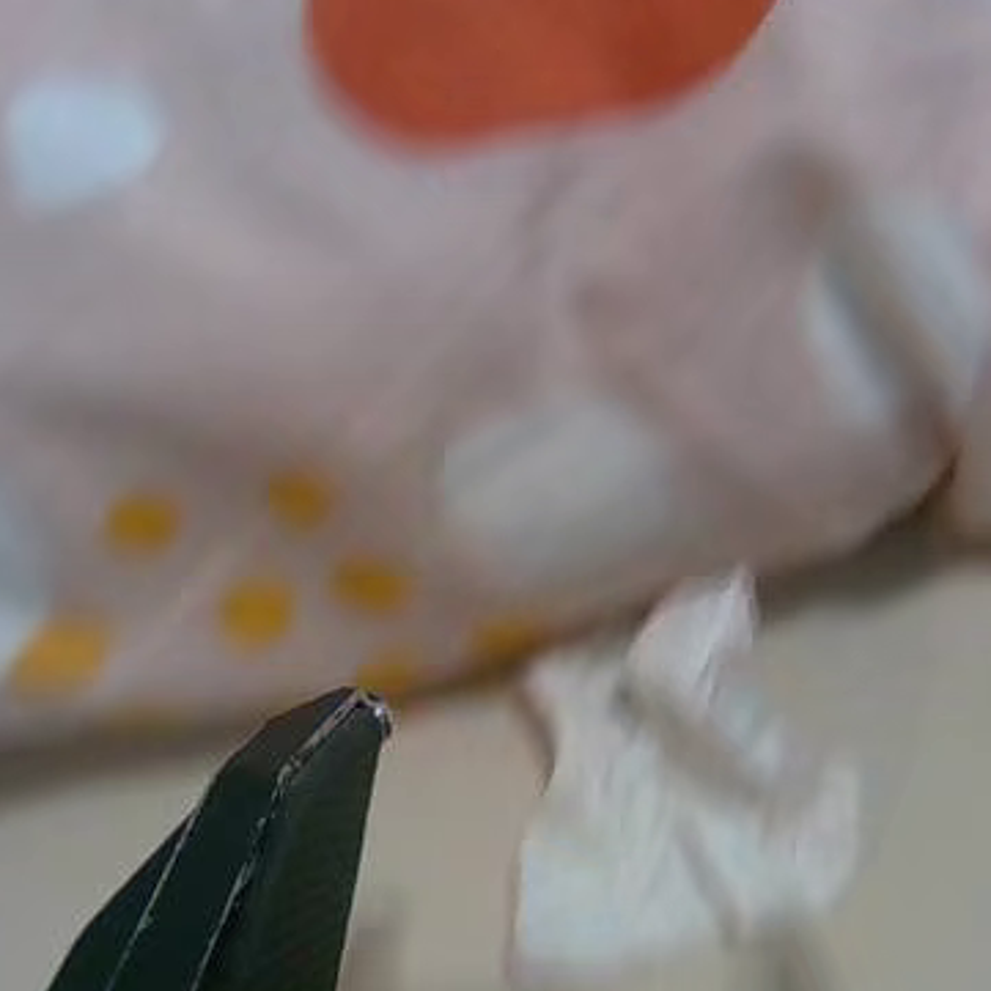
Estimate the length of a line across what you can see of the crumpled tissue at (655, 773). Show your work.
Real span ~ 6.0 cm
Edges: (619, 647), (706, 944)
Span in pixels = sqrt((706 - 619)**2 + (944 - 647)**2) = 309 px
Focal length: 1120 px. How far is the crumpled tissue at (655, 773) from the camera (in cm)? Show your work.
Depth = focal length * real span / span in pixels = 1120 * 6.0 / 309 = 21.7 cm
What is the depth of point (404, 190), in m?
0.179
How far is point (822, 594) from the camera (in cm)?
25.1
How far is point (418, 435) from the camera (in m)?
0.189
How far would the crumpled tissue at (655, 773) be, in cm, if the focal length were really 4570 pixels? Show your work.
Depth = focal length * real span / span in pixels = 4570 * 6.0 / 309 = 88.7 cm
